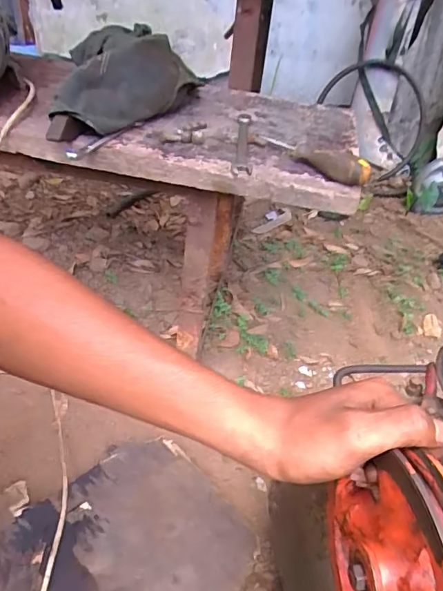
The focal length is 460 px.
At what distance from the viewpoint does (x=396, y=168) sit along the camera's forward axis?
1.27 metres

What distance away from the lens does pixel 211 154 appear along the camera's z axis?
537 millimetres

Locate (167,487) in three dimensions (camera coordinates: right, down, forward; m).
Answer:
(-0.077, 0.271, 0.653)

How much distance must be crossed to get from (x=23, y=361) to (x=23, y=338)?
0.056 ft

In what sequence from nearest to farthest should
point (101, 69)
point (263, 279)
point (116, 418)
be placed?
point (101, 69), point (116, 418), point (263, 279)

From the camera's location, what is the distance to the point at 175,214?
1182mm

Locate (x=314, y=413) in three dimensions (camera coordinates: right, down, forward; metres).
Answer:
(0.053, 0.067, 0.262)

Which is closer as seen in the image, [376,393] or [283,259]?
[376,393]

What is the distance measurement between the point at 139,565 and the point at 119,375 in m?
0.42

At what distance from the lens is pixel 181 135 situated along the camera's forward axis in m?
0.54

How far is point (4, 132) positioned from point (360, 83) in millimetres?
903

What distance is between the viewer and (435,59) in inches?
44.33

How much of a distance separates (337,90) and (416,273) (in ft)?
1.68

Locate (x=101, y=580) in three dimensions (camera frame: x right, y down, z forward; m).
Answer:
(-0.146, 0.346, 0.559)

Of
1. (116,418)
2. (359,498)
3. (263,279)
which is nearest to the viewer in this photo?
(359,498)

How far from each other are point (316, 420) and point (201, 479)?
46.1 cm

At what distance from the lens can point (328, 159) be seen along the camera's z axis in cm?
50.2

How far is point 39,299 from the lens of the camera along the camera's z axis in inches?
10.43

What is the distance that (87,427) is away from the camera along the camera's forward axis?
724 mm

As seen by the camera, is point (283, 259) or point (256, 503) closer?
point (256, 503)

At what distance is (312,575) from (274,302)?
0.61m

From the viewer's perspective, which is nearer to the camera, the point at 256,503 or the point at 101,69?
the point at 101,69

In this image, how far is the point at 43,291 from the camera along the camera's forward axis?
26.7cm
